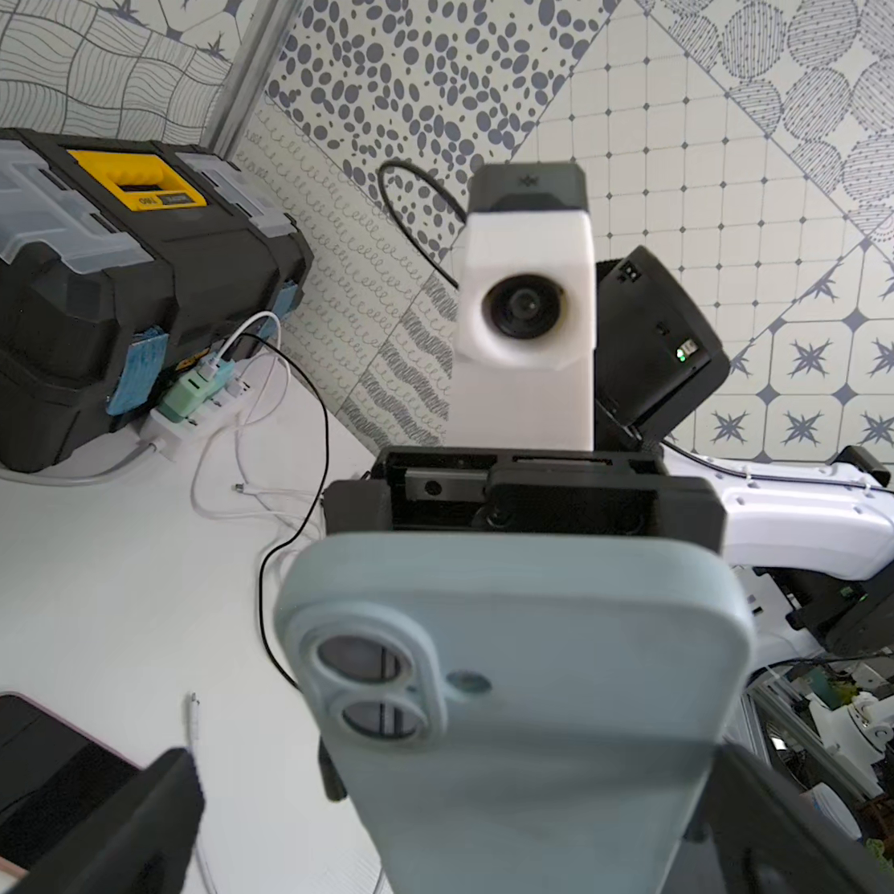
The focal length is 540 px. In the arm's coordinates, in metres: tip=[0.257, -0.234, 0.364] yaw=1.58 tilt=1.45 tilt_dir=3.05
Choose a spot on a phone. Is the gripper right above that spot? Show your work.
Phone: pixel (18, 777)
Where the gripper would land: (456, 775)
Gap right in the image ~ -0.070 m
Gap up in the image ~ 0.118 m
Image right, in the arm's axes = (cos(yaw), sin(yaw)) = (cos(1.58), sin(1.58)) = (-0.009, 1.000)
Image up, in the arm's axes = (-sin(yaw), cos(yaw)) = (-1.000, -0.009)
Move = gap right * image right + gap up * image up = -0.070 * (-0.009, 1.000) + 0.118 * (-1.000, -0.009) = (-0.117, -0.071) m
New position = tip + move = (0.257, -0.234) + (-0.117, -0.071) = (0.140, -0.305) m
Length of the move = sqrt((-0.117)**2 + (-0.071)**2) = 0.137 m
Lined up (within 0.02 m)? 0.137 >= 0.02, so no
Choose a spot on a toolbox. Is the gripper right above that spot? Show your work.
Toolbox: pixel (44, 269)
Where the gripper would land: (456, 775)
Gap right in the image ~ -0.218 m
Gap up in the image ~ 0.337 m
Image right, in the arm's axes = (cos(yaw), sin(yaw)) = (cos(1.58), sin(1.58)) = (-0.009, 1.000)
Image up, in the arm's axes = (-sin(yaw), cos(yaw)) = (-1.000, -0.009)
Move = gap right * image right + gap up * image up = -0.218 * (-0.009, 1.000) + 0.337 * (-1.000, -0.009) = (-0.335, -0.221) m
New position = tip + move = (0.257, -0.234) + (-0.335, -0.221) = (-0.078, -0.455) m
Length of the move = sqrt((-0.335)**2 + (-0.221)**2) = 0.401 m
Lined up (within 0.02 m)? 0.401 >= 0.02, so no
